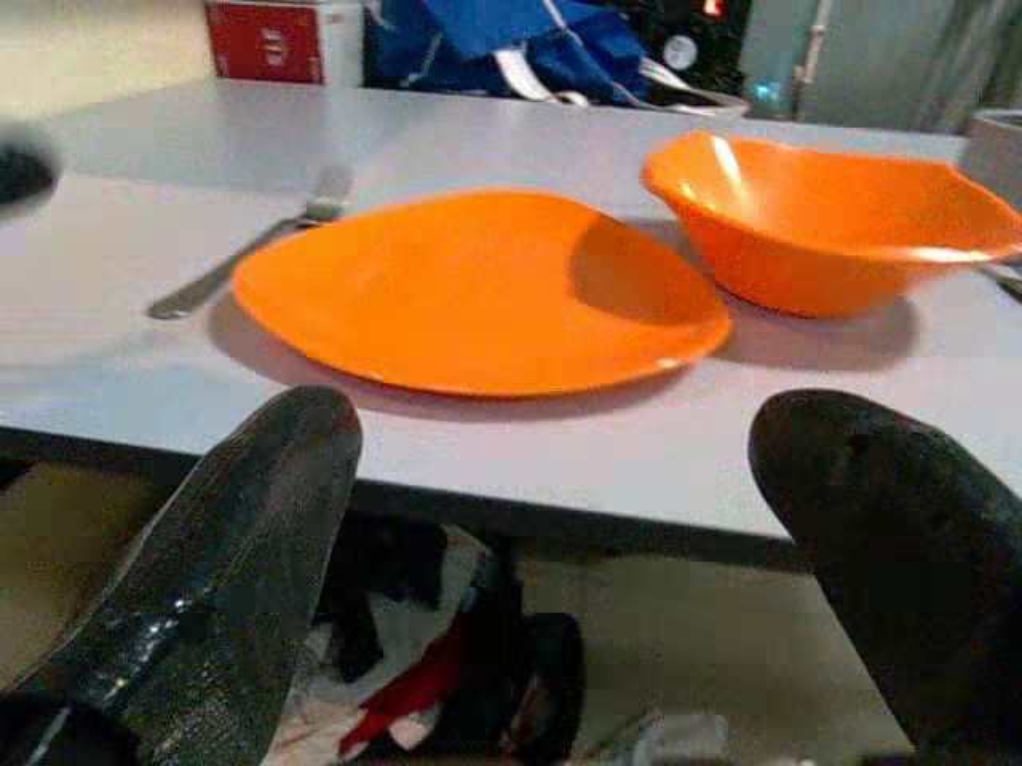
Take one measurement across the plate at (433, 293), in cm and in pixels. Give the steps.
Real size ≈ 21.6 cm
Edges: (235, 293), (716, 293)
Apparent size = 716 - 235 = 481 px
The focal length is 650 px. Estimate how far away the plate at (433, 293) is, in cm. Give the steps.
Distance = focal length × real size / apparent size = 650 × 21.6 / 481 = 29.2 cm
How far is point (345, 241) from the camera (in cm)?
34.8
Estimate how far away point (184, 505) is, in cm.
6.6
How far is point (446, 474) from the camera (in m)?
0.21
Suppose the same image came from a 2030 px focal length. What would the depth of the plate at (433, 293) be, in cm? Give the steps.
Distance = focal length × real size / apparent size = 2030 × 21.6 / 481 = 91.2 cm
